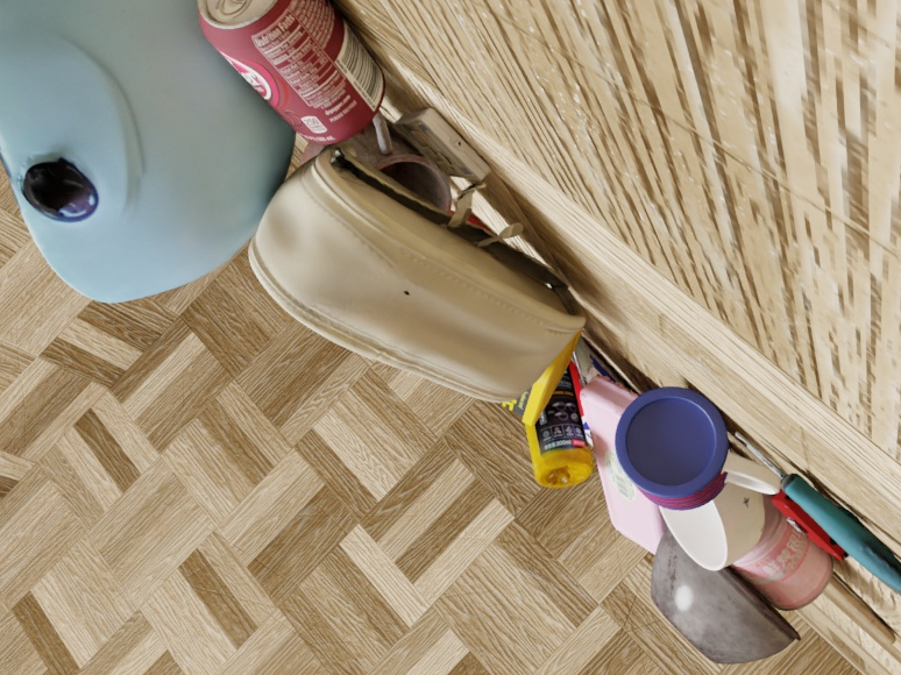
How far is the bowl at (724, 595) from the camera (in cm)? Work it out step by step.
Endpoints: (662, 534), (779, 652)
Physical size ≈ 14.3 cm
Apparent size = sqrt((779 - 662)^2 + (652 - 534)^2) = 166 px
Focal length ≈ 1070 px
Depth = focal length * physical size / apparent size = 1070 * 14.3 / 166 = 92.2 cm
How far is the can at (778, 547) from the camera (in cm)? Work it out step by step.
Endpoints: (759, 499), (832, 567)
Physical size ≈ 8.2 cm
Apparent size = sqrt((832 - 759)^2 + (567 - 499)^2) = 100 px
Depth = focal length * physical size / apparent size = 1070 * 8.2 / 100 = 87.7 cm
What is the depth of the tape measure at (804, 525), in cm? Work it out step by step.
Endpoints: (773, 495), (844, 558)
Physical size ≈ 6.5 cm
Apparent size = sqrt((844 - 773)^2 + (558 - 495)^2) = 95 px
Depth = focal length * physical size / apparent size = 1070 * 6.5 / 95 = 73.2 cm
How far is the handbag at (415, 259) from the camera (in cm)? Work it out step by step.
Endpoints: (266, 206), (555, 359)
Physical size ≈ 21.6 cm
Apparent size = sqrt((555 - 266)^2 + (359 - 206)^2) = 327 px
Depth = focal length * physical size / apparent size = 1070 * 21.6 / 327 = 70.7 cm
